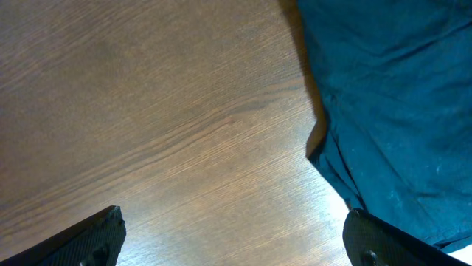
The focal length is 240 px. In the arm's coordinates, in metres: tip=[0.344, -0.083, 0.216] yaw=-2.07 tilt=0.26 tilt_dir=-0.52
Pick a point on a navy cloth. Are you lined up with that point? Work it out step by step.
Navy cloth: at (389, 46)
Spot straight below the gripper: (234, 129)
Gap right in the picture: about 0.172 m
Gap up in the picture: about 0.100 m
Picture right, in the arm's axes = (cos(yaw), sin(yaw)) = (cos(-2.07), sin(-2.07)) = (-0.479, -0.878)
Picture up, in the arm's axes = (-sin(yaw), cos(yaw)) = (0.878, -0.479)
Move = gap right * picture right + gap up * picture up = 0.172 * (-0.479, -0.878) + 0.100 * (0.878, -0.479) = (0.005, -0.199) m
Goal = tip + move = (0.344, -0.083) + (0.005, -0.199) = (0.349, -0.282) m
Distance to move = sqrt(0.005^2 + (-0.199)^2) = 0.199 m
Lined up (within 0.02 m)? 0.199 >= 0.02, so no
